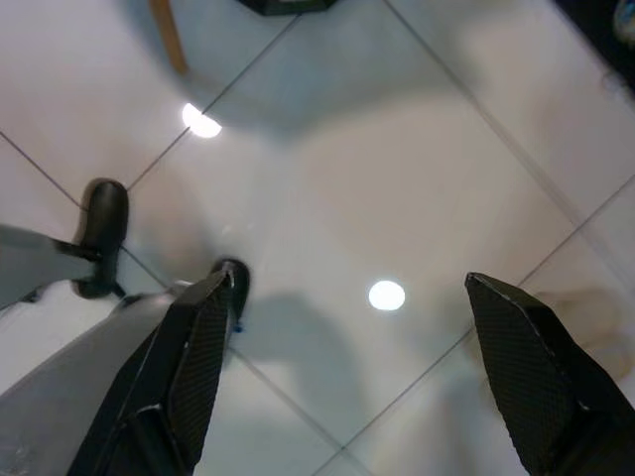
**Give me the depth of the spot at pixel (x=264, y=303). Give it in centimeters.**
Roughly 64.9 centimeters.

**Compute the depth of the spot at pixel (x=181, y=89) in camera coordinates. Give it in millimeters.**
615 millimeters, roughly.

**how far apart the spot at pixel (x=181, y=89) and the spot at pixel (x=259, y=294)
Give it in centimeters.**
I'd say 34.0 centimeters.

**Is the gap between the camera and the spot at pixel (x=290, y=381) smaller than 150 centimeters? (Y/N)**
Y

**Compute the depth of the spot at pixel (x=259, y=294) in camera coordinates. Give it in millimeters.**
Depth: 645 millimeters.

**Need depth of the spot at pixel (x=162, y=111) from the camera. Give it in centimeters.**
It's 61.6 centimeters away.

